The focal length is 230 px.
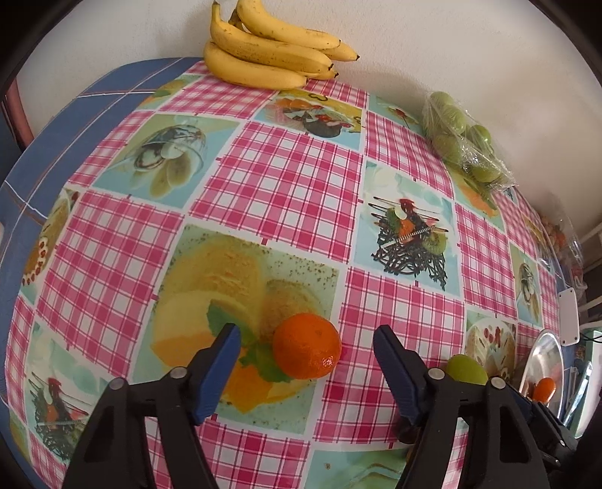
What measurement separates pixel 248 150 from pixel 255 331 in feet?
0.494

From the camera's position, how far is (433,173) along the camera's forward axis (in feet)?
0.765

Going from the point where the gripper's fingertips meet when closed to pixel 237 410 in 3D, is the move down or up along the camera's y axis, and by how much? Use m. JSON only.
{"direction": "down", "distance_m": 0.050}

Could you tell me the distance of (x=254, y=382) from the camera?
0.396 ft

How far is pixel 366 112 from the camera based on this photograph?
258 mm

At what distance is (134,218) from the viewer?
0.137m

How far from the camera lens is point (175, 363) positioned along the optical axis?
0.371 ft

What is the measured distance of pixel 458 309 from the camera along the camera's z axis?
0.171m

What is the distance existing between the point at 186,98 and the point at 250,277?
244mm

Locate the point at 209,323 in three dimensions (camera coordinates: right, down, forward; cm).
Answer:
(-5.7, 3.5, 12.7)

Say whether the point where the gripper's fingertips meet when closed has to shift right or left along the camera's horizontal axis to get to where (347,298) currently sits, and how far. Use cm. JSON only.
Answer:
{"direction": "right", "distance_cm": 2.9}

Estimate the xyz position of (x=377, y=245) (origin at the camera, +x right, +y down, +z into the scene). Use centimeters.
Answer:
(5.7, -1.5, 17.4)

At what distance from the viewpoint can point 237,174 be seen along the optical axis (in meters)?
0.170

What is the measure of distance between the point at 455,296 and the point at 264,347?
0.546 feet

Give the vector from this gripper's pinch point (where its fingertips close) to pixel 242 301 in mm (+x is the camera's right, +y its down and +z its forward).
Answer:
(-38, -13, 6)

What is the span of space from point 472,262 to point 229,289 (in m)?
0.232

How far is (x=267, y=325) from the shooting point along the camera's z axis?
0.442 ft

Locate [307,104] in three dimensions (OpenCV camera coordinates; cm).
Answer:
(0.3, -19.6, 23.3)

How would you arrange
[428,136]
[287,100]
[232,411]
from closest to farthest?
[232,411] < [287,100] < [428,136]

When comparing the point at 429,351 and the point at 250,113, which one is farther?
the point at 250,113

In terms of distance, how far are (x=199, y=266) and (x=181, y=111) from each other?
0.630 ft

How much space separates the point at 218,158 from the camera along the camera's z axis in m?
0.172

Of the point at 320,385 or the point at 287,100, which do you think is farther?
the point at 287,100

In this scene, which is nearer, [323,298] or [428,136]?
[323,298]

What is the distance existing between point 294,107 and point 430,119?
0.189 m

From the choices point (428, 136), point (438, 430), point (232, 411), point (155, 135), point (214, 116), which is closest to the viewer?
point (438, 430)

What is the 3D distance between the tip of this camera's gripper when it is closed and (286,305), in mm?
19
